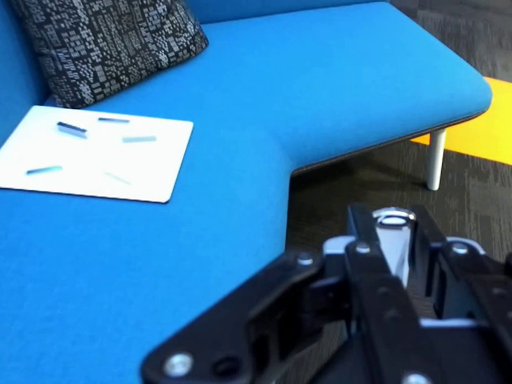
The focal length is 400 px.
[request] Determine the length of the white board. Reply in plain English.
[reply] Measured end to end, the white board is approximately 28.9 cm.
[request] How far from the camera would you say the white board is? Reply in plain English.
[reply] By my estimate, the white board is 69.3 cm from the camera.
